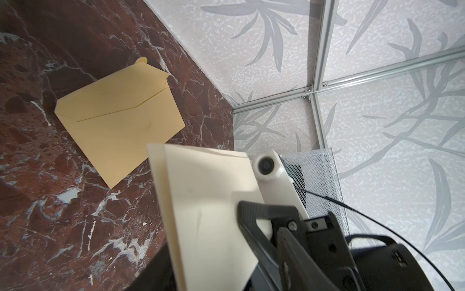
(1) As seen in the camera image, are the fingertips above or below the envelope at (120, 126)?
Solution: below
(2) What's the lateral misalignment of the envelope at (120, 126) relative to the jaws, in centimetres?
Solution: left by 17.8 centimetres
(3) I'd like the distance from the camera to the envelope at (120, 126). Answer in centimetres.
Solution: 26.2 centimetres
